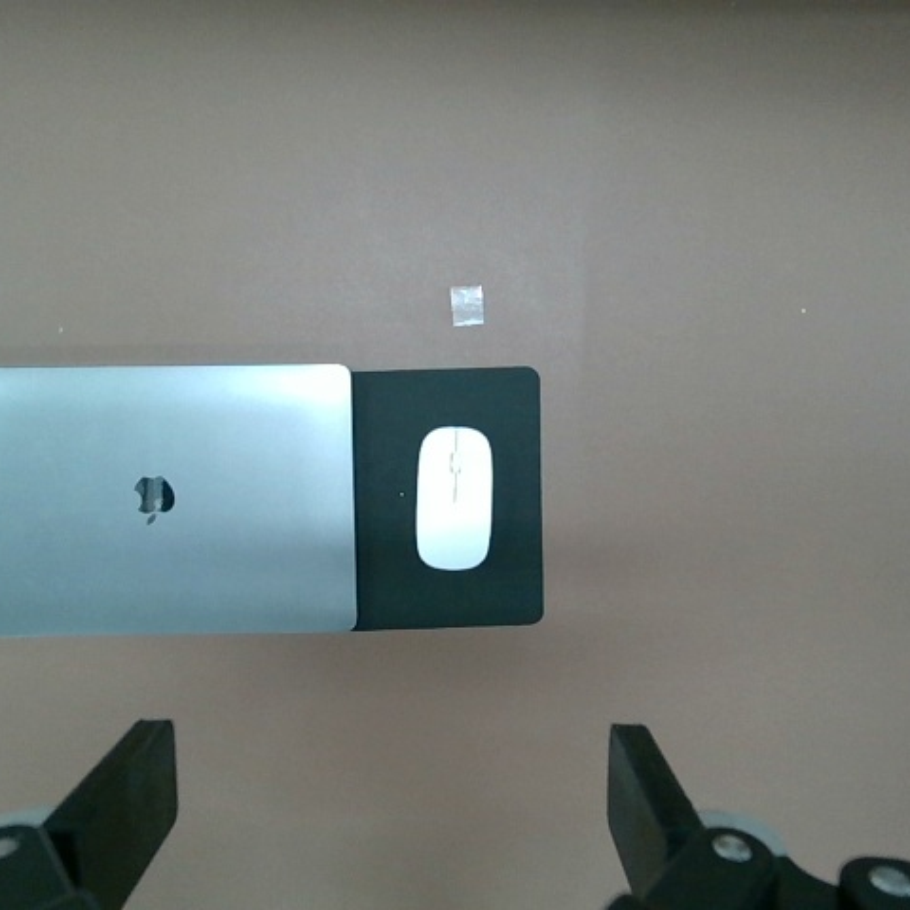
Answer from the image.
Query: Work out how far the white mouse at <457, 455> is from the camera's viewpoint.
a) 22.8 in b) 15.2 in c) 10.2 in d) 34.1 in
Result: a) 22.8 in
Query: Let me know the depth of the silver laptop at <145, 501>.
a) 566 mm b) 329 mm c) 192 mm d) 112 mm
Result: a) 566 mm
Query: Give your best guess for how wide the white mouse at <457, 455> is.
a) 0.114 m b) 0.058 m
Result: b) 0.058 m
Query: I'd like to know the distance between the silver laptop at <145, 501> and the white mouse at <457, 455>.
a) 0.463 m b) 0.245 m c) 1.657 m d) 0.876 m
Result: b) 0.245 m
